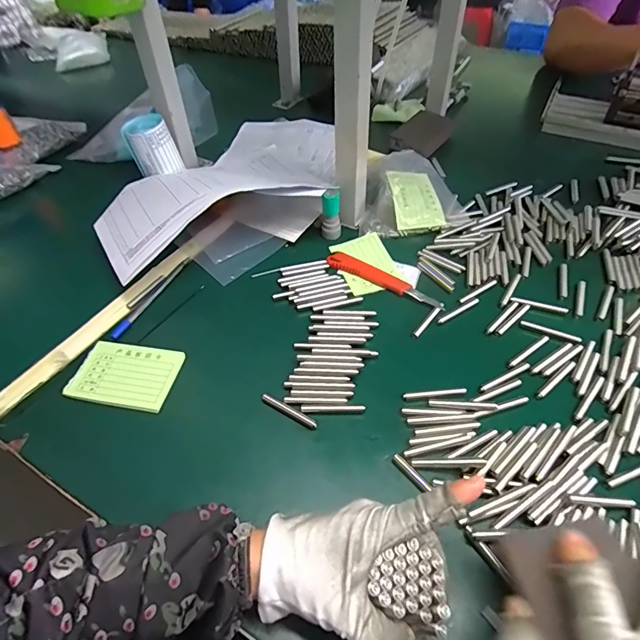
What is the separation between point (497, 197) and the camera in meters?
0.619

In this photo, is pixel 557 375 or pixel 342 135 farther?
pixel 342 135

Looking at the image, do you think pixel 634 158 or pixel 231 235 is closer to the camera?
pixel 231 235

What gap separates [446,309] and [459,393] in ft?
0.359

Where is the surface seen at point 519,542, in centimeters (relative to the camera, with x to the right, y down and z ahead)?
(12.5, 14.0, 26.7)

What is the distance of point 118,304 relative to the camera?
496 millimetres

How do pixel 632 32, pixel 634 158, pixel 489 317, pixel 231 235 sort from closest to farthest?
pixel 489 317, pixel 231 235, pixel 634 158, pixel 632 32

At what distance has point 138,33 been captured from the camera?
0.550m

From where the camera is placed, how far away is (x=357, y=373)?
41.2cm

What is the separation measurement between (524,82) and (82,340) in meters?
1.115

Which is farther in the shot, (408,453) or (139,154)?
(139,154)

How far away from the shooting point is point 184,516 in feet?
0.916

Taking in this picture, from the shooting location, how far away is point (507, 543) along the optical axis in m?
0.271

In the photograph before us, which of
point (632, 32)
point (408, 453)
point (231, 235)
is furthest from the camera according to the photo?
point (632, 32)

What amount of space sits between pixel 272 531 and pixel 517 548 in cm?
15.4

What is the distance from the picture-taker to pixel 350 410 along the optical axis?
39.0 cm

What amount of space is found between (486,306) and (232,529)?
1.146ft

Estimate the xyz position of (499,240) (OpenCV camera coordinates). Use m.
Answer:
(0.229, -0.102, 0.543)

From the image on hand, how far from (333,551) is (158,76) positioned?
623mm

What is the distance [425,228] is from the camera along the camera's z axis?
567 mm

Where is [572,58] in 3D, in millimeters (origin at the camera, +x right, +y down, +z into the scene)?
(513, -531, 863)

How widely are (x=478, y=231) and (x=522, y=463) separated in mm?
318

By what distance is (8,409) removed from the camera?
41.2 cm
